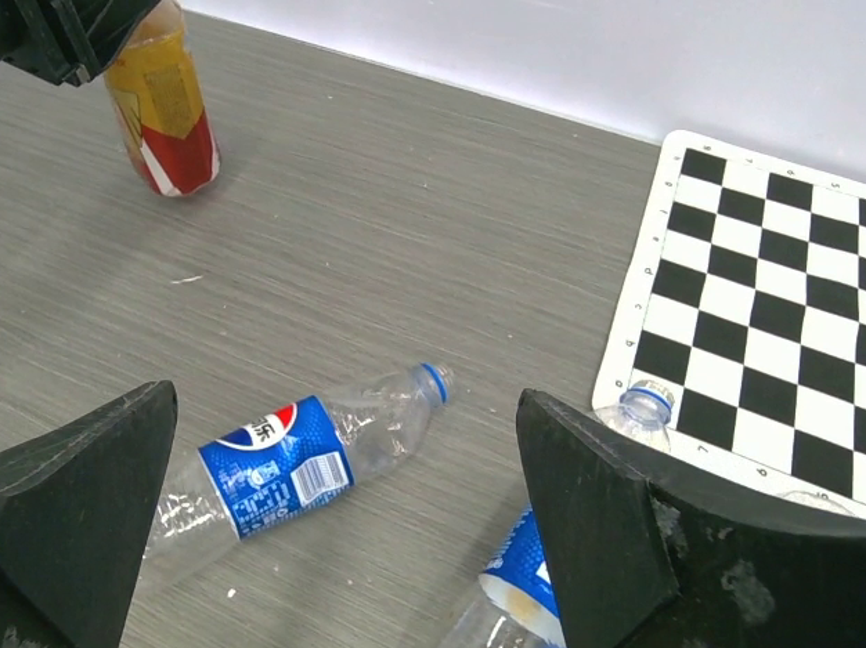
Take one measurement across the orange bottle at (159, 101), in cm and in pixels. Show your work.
Real size ≈ 6.2 cm
Edge pixels: (117, 113), (200, 91)
Size in the image = √((200 - 117)² + (113 - 91)²) = 86 px
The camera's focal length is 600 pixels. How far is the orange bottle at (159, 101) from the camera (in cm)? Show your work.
Depth = focal length · real size / size in the image = 600 · 6.2 / 86 = 43.3 cm
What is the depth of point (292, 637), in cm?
34.0
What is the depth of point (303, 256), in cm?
49.1
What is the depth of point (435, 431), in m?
0.41
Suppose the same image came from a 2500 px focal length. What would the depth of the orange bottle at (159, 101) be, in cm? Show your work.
Depth = focal length · real size / size in the image = 2500 · 6.2 / 86 = 180.2 cm
